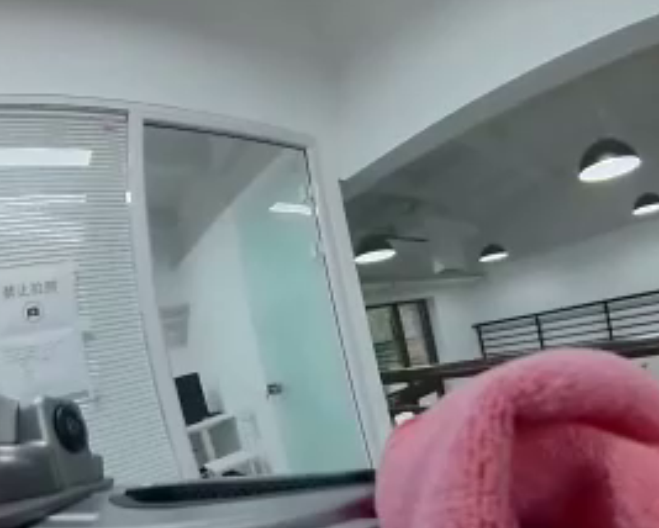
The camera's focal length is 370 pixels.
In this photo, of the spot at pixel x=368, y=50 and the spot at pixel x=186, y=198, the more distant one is the spot at pixel x=368, y=50.
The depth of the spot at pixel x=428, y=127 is 6 feet.
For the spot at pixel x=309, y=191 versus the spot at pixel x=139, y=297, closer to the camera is the spot at pixel x=139, y=297.
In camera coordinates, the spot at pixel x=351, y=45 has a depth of 8 feet.
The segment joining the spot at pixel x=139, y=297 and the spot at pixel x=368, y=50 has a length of 7 feet.
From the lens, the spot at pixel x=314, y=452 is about 7 feet away.
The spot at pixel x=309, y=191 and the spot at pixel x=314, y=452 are 5 feet apart.
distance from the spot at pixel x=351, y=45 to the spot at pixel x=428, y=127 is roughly 4 feet
